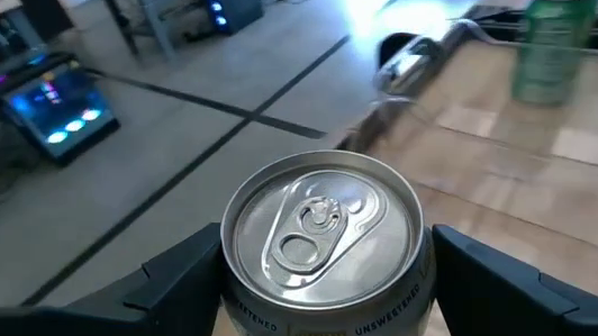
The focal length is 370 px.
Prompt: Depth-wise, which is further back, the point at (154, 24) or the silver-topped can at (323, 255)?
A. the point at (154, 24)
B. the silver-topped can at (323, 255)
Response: A

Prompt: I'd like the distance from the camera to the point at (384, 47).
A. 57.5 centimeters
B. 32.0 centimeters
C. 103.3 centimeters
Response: A

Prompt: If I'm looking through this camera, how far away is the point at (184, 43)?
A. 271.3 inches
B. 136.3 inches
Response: B

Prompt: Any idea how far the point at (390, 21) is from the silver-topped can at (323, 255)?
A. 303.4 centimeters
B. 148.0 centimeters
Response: A

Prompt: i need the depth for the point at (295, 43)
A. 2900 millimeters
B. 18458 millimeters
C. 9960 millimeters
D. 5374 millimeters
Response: A

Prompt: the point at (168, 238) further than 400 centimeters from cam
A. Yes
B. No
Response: B

